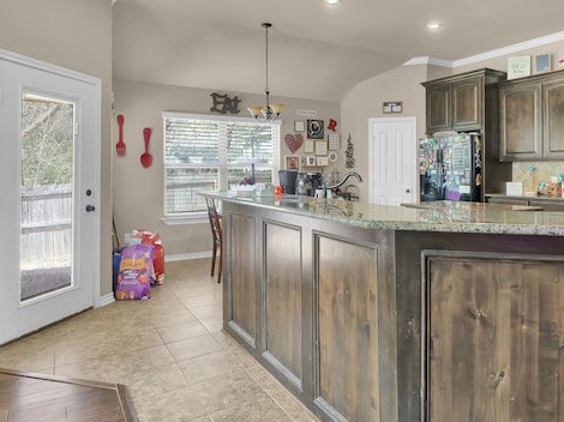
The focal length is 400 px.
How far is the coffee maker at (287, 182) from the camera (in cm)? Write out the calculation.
Opposite edges: (288, 169), (288, 194)
Real size: about 21.8 cm
Apparent size = 194 - 169 = 25 px
Distance = focal length * real size / apparent size = 400 * 21.8 / 25 = 348.8 cm
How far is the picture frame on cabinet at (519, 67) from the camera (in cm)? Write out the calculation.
Opposite edges: (506, 67), (531, 67)
Real size: about 29.7 cm
Apparent size = 531 - 506 = 25 px
Distance = focal length * real size / apparent size = 400 * 29.7 / 25 = 475.2 cm
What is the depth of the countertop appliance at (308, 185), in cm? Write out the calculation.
Opposite edges: (296, 184), (321, 184)
Real size: about 26.0 cm
Apparent size = 321 - 296 = 25 px
Distance = focal length * real size / apparent size = 400 * 26.0 / 25 = 416.0 cm
